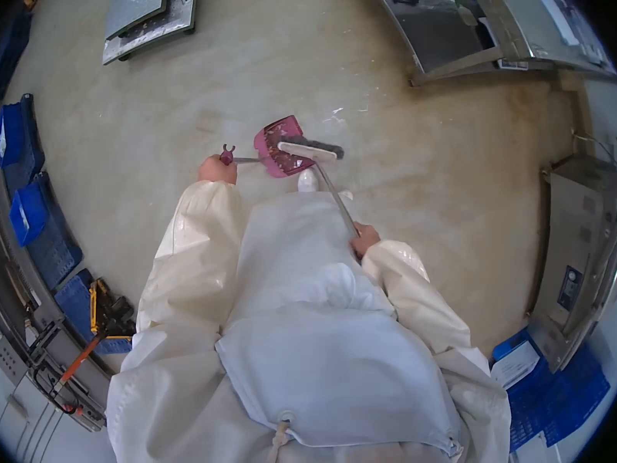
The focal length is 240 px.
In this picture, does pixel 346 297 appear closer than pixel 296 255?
Yes

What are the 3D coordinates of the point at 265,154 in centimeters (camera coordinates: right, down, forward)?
(-19.9, -35.8, 104.8)

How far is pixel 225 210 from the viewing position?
367 mm

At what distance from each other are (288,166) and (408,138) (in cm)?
64.3

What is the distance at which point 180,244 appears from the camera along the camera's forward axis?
0.328m

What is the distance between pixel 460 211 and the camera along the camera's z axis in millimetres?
1189

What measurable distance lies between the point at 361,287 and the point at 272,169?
2.778ft

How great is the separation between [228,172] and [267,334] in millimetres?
325

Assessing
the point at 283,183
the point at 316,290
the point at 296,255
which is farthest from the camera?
the point at 283,183

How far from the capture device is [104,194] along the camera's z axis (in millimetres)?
1116

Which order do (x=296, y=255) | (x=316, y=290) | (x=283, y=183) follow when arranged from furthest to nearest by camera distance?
(x=283, y=183) → (x=296, y=255) → (x=316, y=290)

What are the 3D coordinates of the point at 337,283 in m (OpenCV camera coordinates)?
(0.045, 0.081, 0.361)

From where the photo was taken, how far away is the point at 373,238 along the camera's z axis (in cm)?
53.4

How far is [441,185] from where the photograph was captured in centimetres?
116.7

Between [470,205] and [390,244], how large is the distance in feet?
3.678

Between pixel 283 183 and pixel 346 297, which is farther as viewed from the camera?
pixel 283 183

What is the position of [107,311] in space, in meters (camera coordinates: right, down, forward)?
(-1.707, 0.691, 1.390)

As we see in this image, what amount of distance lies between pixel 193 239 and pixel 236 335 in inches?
6.48

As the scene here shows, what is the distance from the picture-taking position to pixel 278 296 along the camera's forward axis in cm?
34.1

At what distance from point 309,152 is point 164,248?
837 mm

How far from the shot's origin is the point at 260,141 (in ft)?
3.349

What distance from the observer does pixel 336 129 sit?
3.592 feet
